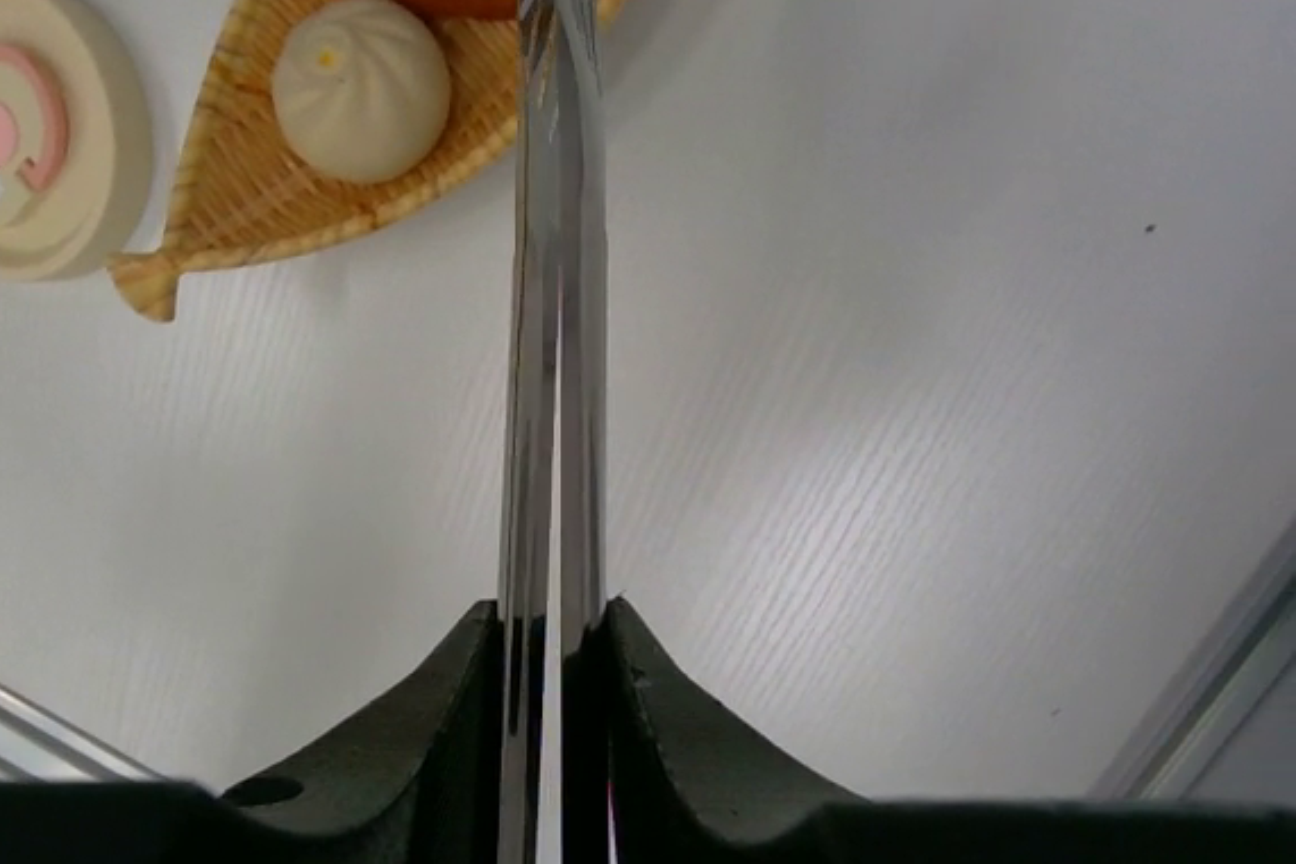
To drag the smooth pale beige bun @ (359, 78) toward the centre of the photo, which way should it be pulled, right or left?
right
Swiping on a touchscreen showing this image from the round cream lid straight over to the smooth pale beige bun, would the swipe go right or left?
right
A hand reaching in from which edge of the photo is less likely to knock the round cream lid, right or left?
right
